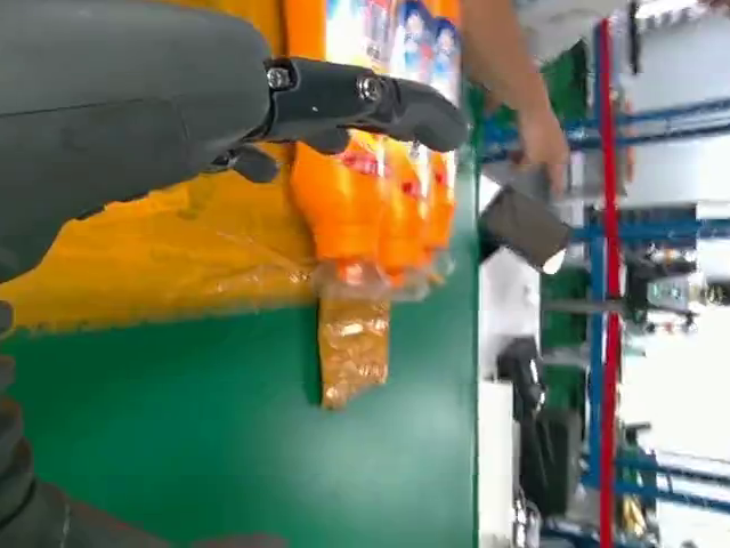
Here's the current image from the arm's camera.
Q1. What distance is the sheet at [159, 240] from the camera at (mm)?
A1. 289

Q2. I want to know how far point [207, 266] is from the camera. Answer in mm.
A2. 324

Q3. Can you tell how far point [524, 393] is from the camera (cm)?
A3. 99

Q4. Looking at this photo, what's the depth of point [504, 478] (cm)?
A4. 87

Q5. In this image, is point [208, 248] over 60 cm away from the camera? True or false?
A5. false

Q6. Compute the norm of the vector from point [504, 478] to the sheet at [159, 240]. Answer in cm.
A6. 79

